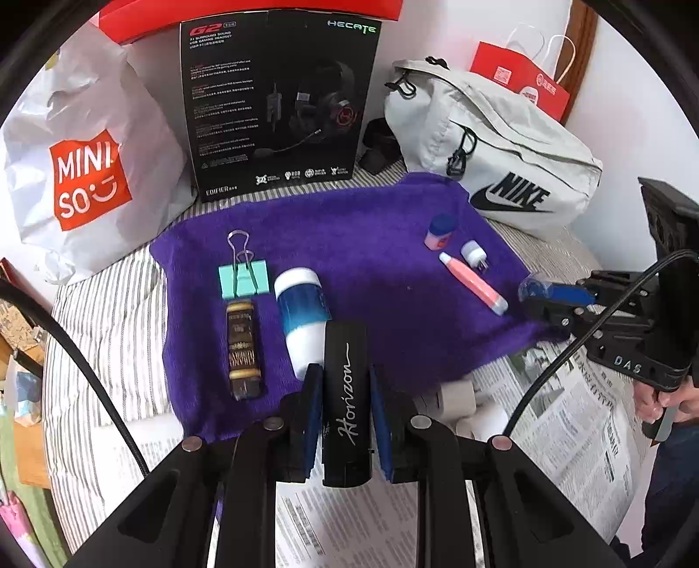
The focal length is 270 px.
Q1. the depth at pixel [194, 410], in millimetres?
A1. around 130 millimetres

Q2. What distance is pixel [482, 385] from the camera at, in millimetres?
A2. around 202 millimetres

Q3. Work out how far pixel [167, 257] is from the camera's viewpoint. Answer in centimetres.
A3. around 19.8 centimetres

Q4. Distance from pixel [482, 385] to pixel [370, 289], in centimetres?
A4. around 13.2 centimetres

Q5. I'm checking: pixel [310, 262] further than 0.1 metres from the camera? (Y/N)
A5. Y

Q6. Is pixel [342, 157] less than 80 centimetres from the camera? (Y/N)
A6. Y

